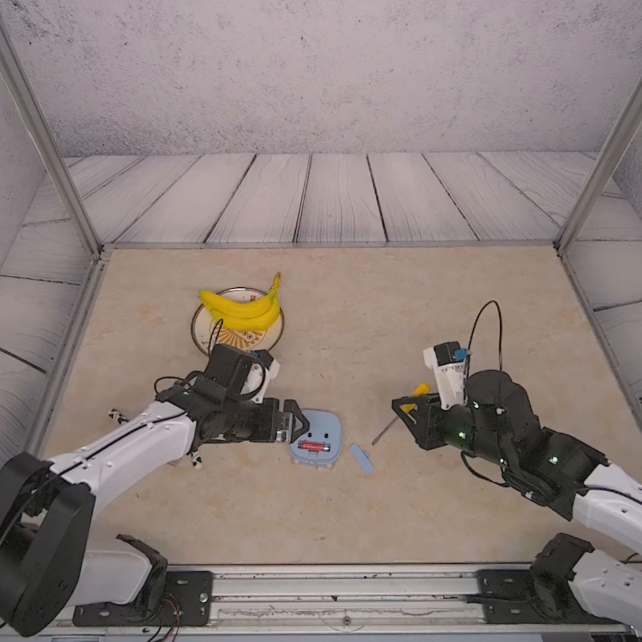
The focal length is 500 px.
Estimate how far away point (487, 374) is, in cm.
62.4
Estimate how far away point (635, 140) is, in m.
1.01
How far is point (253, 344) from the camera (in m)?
1.04
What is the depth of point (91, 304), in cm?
115.2
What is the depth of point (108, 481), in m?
0.48
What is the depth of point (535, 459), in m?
0.58
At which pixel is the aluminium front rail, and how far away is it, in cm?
(447, 603), 75.0 cm
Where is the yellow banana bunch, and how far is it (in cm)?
(252, 315), 104.1 cm
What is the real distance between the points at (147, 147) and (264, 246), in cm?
36.2
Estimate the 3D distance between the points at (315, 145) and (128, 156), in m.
0.41
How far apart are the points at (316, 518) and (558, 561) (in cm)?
35.8
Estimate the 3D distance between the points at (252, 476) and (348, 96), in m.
0.74
